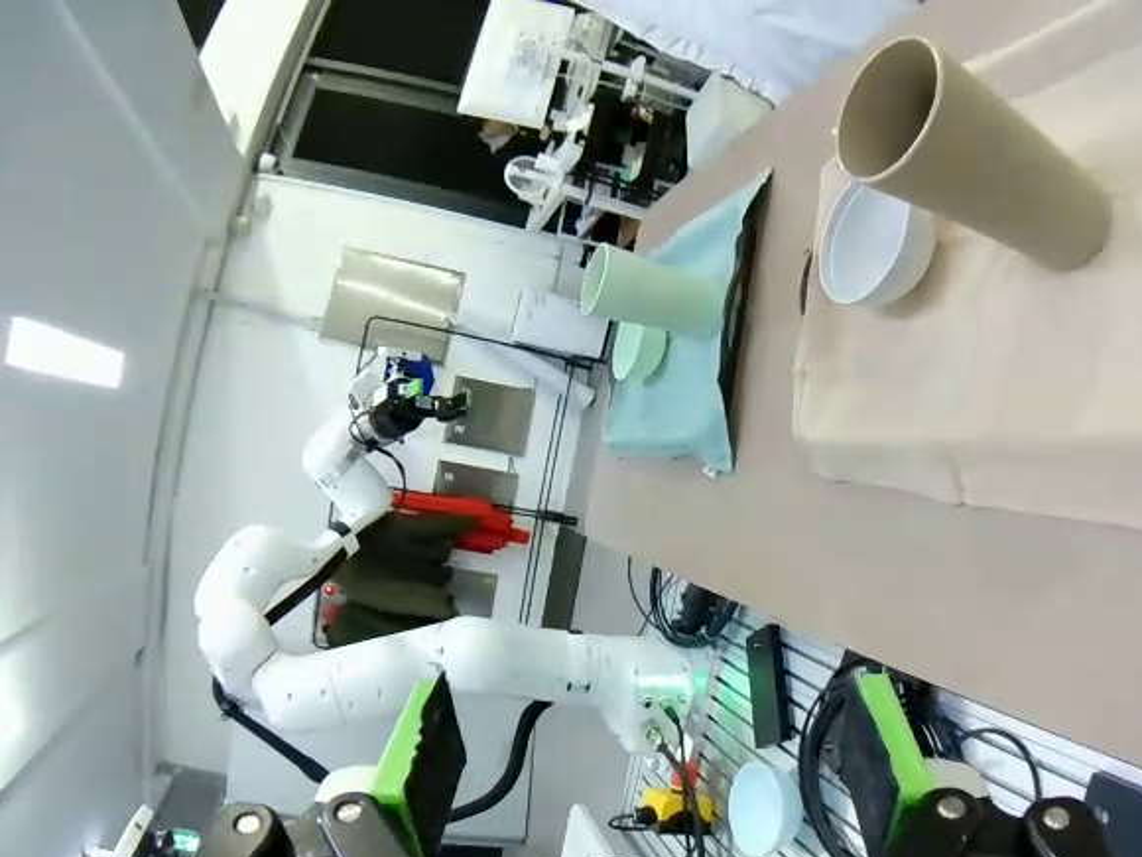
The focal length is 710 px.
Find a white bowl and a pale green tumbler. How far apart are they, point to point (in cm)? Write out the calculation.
White bowl: at (877, 237), depth ~ 53.3 cm
Pale green tumbler: at (627, 286), depth ~ 78.2 cm
Difference across the image ~ 20.7 cm
Depth difference = 78.2 - 53.3 = 24.9 cm
Straight-line distance = sqrt(difference across the image**2 + depth difference**2) = sqrt(20.7**2 + 24.9**2) = 32.4 cm
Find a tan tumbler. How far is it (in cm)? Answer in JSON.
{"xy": [930, 136], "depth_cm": 28.1}
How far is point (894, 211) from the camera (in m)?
0.513
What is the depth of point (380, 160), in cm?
391.7
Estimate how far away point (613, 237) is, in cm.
372.4
